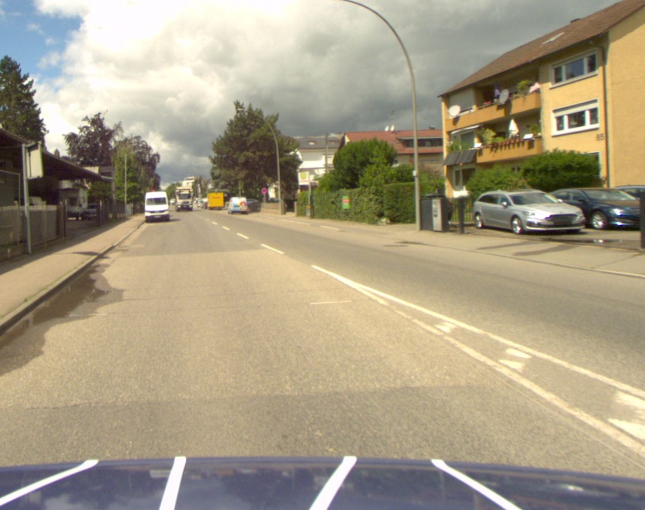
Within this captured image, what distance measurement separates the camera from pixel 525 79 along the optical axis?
3702 centimetres

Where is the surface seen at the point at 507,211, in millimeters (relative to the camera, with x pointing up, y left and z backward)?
(1608, -5985, -19959)

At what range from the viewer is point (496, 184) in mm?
34115

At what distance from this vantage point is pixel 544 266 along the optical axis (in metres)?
13.2

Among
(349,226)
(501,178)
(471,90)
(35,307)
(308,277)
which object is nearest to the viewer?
(35,307)

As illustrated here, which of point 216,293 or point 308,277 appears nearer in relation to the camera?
point 216,293

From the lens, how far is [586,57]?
3076 cm

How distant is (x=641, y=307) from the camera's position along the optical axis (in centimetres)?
885

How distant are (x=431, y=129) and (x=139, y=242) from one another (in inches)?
2379

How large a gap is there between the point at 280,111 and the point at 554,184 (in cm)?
3395

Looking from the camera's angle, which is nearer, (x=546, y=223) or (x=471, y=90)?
(x=546, y=223)

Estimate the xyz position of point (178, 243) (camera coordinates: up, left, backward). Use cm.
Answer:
(40, 584, -1943)

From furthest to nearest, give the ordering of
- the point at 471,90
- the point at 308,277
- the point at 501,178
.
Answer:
the point at 471,90
the point at 501,178
the point at 308,277

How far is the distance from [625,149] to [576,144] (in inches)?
98.9

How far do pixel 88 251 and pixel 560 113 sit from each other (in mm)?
28030

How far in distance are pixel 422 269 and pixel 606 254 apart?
494 centimetres

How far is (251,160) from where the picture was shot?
5451cm

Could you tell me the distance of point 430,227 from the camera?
2222 centimetres

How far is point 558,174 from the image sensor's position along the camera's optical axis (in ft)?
96.3

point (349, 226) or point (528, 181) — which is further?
point (528, 181)

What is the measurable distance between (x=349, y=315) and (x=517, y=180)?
23.7 meters

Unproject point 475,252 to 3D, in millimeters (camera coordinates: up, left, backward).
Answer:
(147, -3999, -16142)

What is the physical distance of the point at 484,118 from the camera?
38284 millimetres
